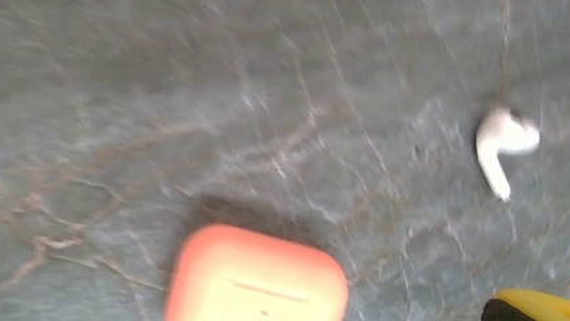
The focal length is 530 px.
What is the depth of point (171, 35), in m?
0.187
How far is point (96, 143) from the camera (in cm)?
18.3
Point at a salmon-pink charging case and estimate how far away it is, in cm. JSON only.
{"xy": [256, 304], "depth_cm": 17.1}
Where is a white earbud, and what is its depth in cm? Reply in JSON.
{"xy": [505, 132], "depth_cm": 19.3}
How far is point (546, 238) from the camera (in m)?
0.211
